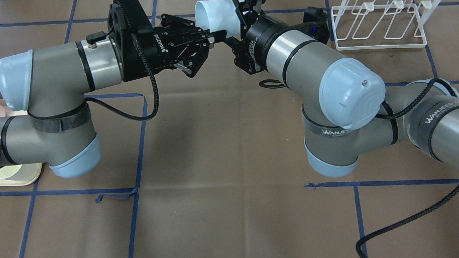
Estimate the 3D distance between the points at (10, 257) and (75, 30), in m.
0.58
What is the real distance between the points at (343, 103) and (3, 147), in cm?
46.9
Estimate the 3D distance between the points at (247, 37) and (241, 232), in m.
0.44
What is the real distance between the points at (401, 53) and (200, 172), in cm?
59.2
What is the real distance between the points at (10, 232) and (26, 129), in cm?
41.6
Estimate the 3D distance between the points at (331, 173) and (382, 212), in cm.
32.2
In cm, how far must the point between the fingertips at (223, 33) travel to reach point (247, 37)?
8.7
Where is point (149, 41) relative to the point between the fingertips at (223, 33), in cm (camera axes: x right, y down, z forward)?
-10.6, 2.7, -8.7
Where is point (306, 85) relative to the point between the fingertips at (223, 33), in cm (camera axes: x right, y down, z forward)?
10.8, 9.4, -16.9
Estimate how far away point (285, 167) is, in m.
0.80
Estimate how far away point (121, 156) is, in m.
0.83
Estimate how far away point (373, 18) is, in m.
0.94
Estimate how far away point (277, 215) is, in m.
0.76
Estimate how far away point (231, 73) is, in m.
0.91
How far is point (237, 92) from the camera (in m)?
0.89
